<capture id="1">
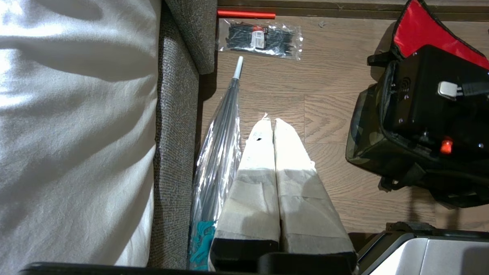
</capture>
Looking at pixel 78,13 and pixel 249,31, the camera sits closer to pixel 78,13.
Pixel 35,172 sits 15.8 centimetres from the camera.
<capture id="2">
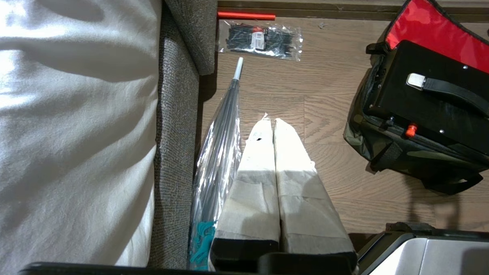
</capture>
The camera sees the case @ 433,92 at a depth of 52.9 centimetres.
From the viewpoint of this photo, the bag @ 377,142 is 61.8 centimetres away.
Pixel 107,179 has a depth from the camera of 23.4 centimetres.
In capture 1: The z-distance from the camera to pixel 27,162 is 15.2 centimetres.
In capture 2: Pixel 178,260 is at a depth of 46.0 centimetres.
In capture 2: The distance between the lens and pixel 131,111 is 27.1 centimetres.
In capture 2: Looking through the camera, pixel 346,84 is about 71.6 centimetres away.
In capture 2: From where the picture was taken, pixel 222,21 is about 76.5 centimetres away.
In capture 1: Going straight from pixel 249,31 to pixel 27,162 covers 69.0 centimetres.
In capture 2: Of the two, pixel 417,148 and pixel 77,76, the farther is pixel 417,148.
